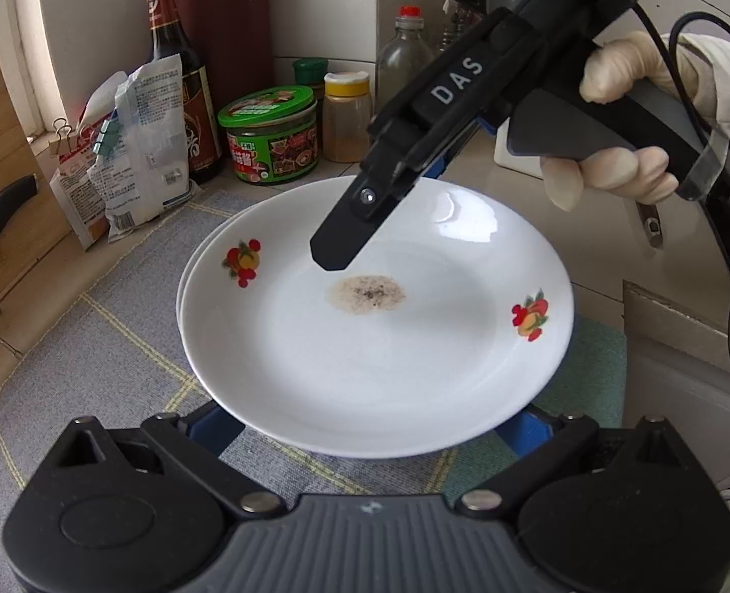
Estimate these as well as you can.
Tell me which of point (607, 452) and point (464, 275) is more distant from the lens.
(A) point (607, 452)
(B) point (464, 275)
B

Tell me which of point (152, 197) and point (61, 359) is more distant from the lens.
(A) point (152, 197)
(B) point (61, 359)
A

Tell me which of point (346, 87) and point (464, 275) is more distant from the lens.
(A) point (464, 275)
(B) point (346, 87)
B

Estimate how far from the lens point (681, 336) is.
(A) 35.9 in
(B) 10.7 in
(C) 19.6 in
B

